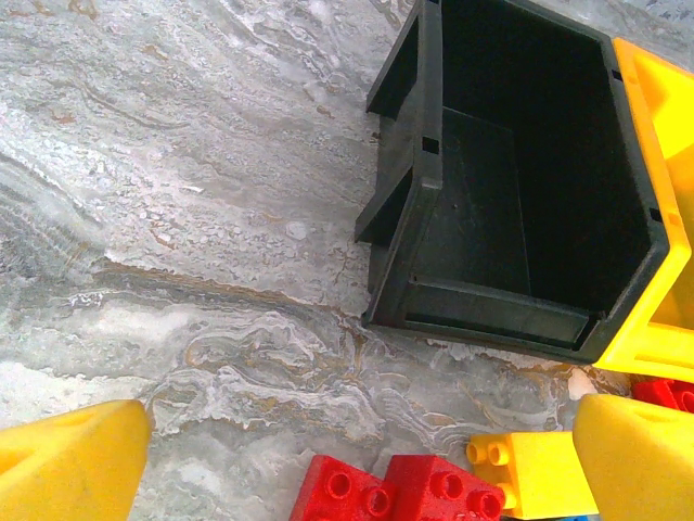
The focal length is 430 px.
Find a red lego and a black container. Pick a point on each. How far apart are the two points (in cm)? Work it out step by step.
Red lego: at (437, 491), depth: about 14.8 cm
Black container: at (512, 221), depth: about 26.4 cm
Difference in the image plane: about 12.6 cm
Depth difference = 26.4 - 14.8 = 11.6 cm
Straight-line distance = sqrt(difference in the image plane^2 + depth difference^2) = sqrt(12.6^2 + 11.6^2) = 17.1 cm
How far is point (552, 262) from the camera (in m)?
0.235
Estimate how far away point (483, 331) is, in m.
0.189
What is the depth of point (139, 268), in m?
0.183
